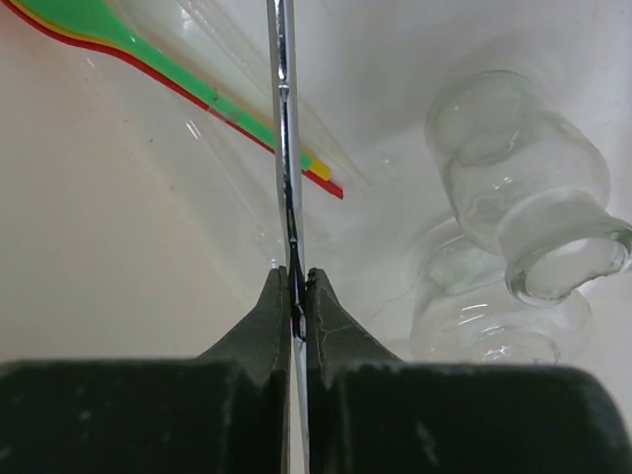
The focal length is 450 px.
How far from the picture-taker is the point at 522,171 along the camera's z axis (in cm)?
13.3

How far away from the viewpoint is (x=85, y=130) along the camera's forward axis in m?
0.17

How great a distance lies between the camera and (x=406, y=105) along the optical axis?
17.4cm

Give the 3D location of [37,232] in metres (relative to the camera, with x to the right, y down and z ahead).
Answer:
(-0.132, -0.002, 0.208)

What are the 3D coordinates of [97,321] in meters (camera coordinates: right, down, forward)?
(-0.127, 0.049, 0.258)

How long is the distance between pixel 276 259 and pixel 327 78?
9.9cm

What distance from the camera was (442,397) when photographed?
33 millimetres

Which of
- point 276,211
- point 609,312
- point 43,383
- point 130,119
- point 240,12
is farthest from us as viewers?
point 609,312

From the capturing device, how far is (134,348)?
0.28 metres

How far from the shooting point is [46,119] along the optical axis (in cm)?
16.8

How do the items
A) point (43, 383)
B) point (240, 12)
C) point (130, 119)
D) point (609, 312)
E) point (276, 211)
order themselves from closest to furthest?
point (43, 383) → point (240, 12) → point (130, 119) → point (276, 211) → point (609, 312)

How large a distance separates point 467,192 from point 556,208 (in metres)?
0.03

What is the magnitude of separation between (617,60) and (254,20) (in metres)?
0.13

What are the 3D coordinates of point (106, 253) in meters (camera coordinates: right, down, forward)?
(-0.104, 0.008, 0.220)

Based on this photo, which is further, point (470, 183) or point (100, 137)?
point (100, 137)

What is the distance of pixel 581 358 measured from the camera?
1.048 feet

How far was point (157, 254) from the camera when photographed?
0.731 ft

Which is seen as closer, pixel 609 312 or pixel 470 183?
pixel 470 183

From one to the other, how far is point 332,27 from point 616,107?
121mm

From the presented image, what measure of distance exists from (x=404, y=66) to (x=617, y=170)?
0.12m

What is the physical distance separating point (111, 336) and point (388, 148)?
200 millimetres

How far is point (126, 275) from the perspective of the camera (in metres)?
0.23

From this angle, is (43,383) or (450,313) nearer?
(43,383)
